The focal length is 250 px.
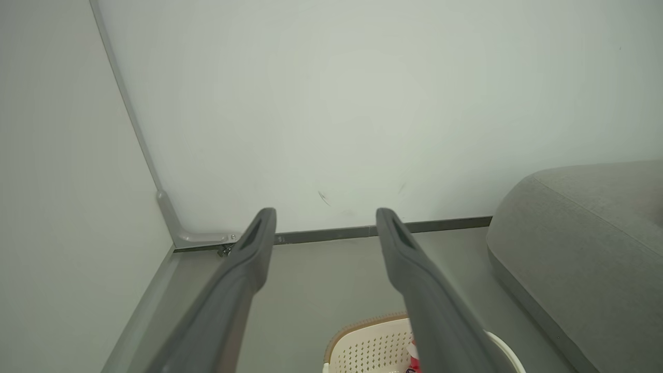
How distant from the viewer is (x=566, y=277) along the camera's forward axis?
0.47 metres

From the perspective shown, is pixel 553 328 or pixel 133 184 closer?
pixel 553 328

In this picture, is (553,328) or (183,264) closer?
(553,328)

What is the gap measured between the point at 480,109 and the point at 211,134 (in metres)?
0.80

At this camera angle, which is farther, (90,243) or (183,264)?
(183,264)

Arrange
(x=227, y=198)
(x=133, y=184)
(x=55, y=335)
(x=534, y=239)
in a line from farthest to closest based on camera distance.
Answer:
(x=227, y=198) → (x=133, y=184) → (x=534, y=239) → (x=55, y=335)

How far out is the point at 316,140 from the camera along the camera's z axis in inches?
29.72

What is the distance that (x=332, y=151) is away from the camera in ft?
2.55

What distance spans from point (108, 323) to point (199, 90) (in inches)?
23.22

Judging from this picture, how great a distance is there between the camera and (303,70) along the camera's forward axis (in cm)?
66.4

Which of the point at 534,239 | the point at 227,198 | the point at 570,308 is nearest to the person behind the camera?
the point at 570,308

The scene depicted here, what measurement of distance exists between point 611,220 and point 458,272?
42.5 cm

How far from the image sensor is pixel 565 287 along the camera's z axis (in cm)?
47.3

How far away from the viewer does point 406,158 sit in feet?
2.65

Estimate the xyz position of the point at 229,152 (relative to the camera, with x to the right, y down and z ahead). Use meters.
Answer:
(-0.304, -0.139, 0.747)

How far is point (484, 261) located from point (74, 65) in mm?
1207

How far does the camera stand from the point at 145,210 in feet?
2.25

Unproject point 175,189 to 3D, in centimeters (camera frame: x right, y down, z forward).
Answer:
(-48.8, -2.9, 78.2)

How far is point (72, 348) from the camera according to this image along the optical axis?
0.42 metres

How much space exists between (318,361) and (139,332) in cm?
45.2

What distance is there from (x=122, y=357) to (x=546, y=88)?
4.371 feet

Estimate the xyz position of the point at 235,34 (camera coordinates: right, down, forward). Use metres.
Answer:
(-0.237, -0.409, 0.612)

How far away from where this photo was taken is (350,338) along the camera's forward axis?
47.1cm
